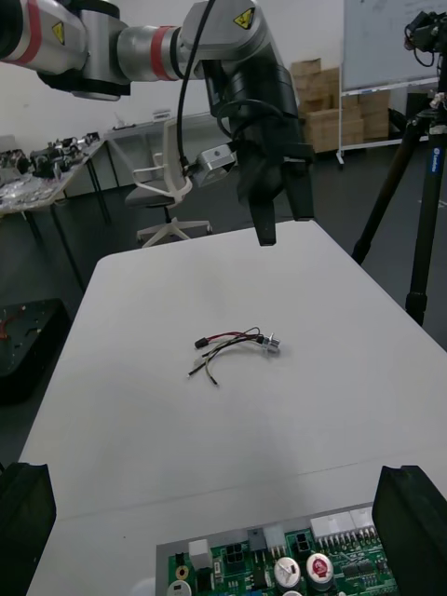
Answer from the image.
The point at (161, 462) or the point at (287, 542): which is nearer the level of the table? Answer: The point at (161, 462)
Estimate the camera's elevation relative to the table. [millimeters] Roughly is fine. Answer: 462mm
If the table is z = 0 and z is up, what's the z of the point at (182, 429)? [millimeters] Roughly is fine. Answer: 0mm
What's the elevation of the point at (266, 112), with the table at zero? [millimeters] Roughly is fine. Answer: 418mm
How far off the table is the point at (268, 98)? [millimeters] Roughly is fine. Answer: 431mm
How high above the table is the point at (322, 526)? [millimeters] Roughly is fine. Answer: 163mm
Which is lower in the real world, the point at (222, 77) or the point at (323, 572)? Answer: The point at (323, 572)
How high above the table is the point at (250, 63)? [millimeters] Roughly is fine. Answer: 469mm
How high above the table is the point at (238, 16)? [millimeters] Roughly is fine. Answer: 515mm
